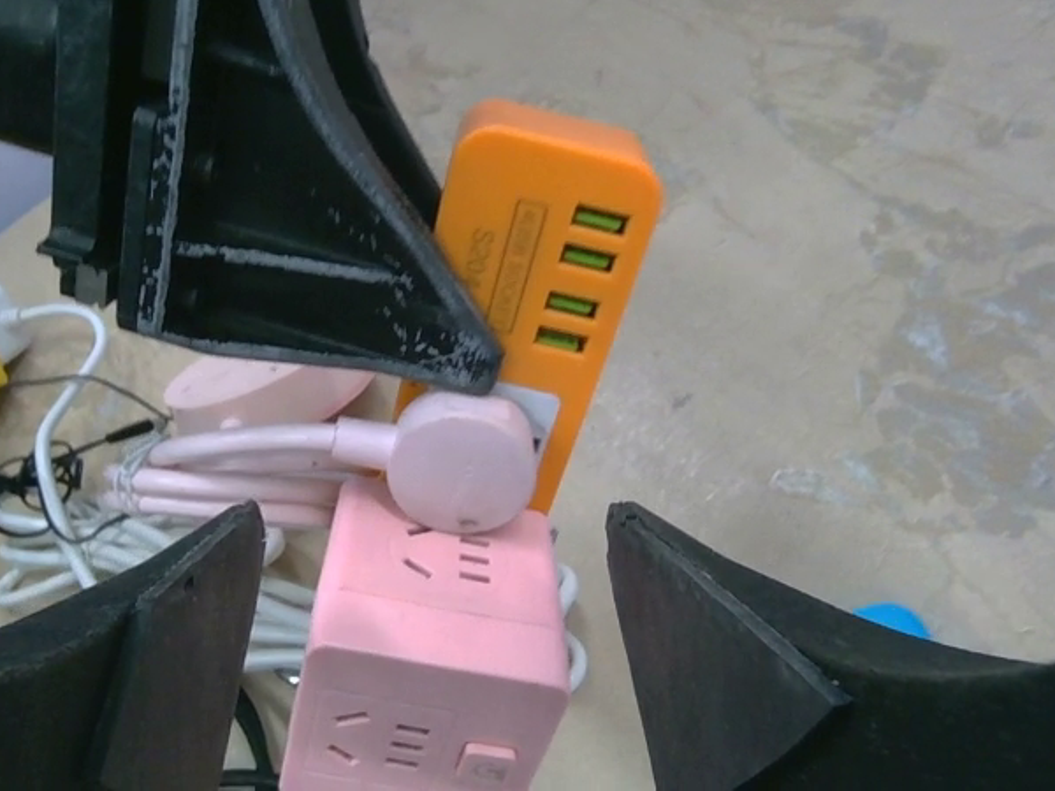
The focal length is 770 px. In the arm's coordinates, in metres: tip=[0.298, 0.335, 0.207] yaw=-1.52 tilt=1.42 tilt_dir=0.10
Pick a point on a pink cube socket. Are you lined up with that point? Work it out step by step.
Pink cube socket: pixel (431, 653)
Where the gripper would land, going straight down: (484, 583)
Gap right in the picture ≈ -0.009 m
Gap up in the picture ≈ -0.019 m
Picture right, in the arm's axes = (cos(yaw), sin(yaw)) = (cos(-1.52), sin(-1.52)) = (0.051, -0.999)
Picture up, in the arm's axes = (-sin(yaw), cos(yaw)) = (0.999, 0.051)
Move = gap right · picture right + gap up · picture up = -0.009 · (0.051, -0.999) + (-0.019) · (0.999, 0.051) = (-0.019, 0.008) m
New position = tip + move = (0.298, 0.335) + (-0.019, 0.008) = (0.279, 0.343) m
Length of the move = √((-0.019)² + 0.008²) = 0.021 m
Lined up (within 0.02 m)? 0.021 ≥ 0.02, so no
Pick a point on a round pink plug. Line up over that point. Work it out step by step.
Round pink plug: pixel (461, 461)
Where the gripper would land, going straight down: (484, 583)
Gap right in the picture ≈ -0.001 m
Gap up in the picture ≈ 0.025 m
Picture right, in the arm's axes = (cos(yaw), sin(yaw)) = (cos(-1.52), sin(-1.52)) = (0.051, -0.999)
Picture up, in the arm's axes = (-sin(yaw), cos(yaw)) = (0.999, 0.051)
Move = gap right · picture right + gap up · picture up = -0.001 · (0.051, -0.999) + 0.025 · (0.999, 0.051) = (0.025, 0.002) m
New position = tip + move = (0.298, 0.335) + (0.025, 0.002) = (0.323, 0.337) m
Length of the move = √(0.025² + 0.002²) = 0.025 m
Lined up to begin with (within 0.02 m)? 0.025 ≥ 0.02, so no
